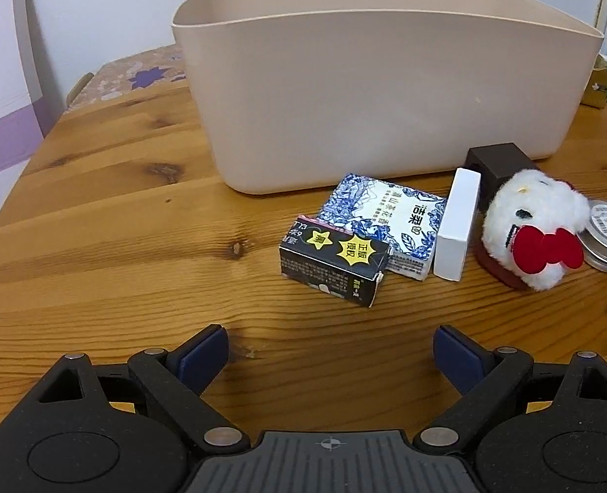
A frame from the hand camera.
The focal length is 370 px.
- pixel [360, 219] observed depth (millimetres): 189
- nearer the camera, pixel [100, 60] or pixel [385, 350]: pixel [385, 350]
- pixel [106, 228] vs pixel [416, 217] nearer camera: pixel [416, 217]
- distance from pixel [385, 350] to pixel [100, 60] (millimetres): 663
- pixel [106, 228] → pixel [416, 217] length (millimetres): 206
